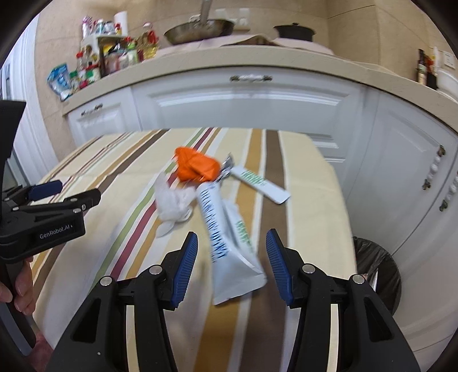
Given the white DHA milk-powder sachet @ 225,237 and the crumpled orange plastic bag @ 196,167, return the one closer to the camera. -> The white DHA milk-powder sachet, by the look of it.
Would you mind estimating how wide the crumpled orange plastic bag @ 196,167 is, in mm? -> It's about 40 mm across.
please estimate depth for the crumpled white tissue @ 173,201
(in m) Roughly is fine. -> The crumpled white tissue @ 173,201 sits about 0.17 m away.
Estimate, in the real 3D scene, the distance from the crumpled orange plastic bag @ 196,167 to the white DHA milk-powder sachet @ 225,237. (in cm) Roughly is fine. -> approx 10 cm
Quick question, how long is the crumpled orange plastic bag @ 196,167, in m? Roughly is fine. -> That's around 0.06 m.
